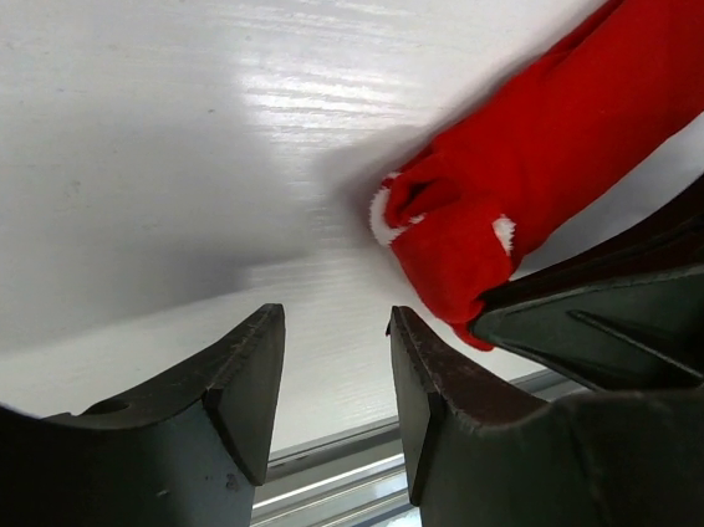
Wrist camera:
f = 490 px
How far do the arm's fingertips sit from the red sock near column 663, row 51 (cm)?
roughly 14.6 cm
